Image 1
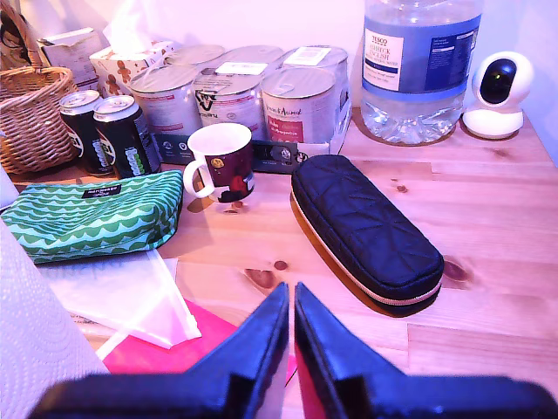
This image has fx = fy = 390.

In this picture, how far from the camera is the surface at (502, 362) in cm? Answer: 32.5 cm.
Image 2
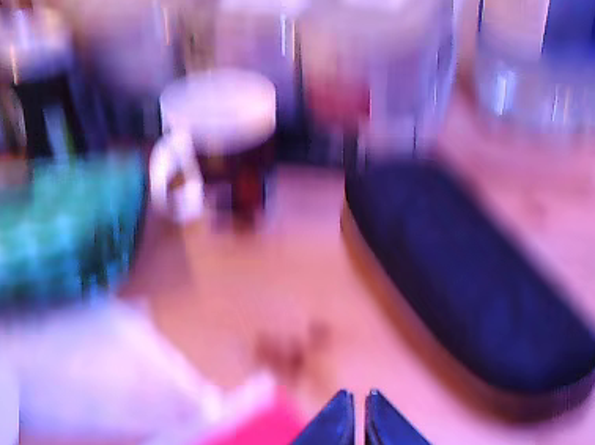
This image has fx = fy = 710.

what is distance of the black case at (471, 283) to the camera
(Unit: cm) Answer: 39.7 cm.
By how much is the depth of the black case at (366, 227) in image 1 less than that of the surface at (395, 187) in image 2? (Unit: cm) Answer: 7.8 cm.
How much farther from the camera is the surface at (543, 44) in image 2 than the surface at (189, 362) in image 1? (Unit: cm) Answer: 20.5 cm.
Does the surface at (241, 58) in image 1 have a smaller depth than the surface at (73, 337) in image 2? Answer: No.
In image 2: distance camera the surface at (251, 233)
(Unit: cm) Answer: 52.5 cm.
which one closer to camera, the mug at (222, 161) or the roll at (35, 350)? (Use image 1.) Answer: The roll.
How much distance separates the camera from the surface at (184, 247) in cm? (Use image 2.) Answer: 51.5 cm.
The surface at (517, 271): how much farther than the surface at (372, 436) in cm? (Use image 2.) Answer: 29.0 cm.
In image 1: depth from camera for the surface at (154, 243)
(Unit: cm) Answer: 46.9 cm.
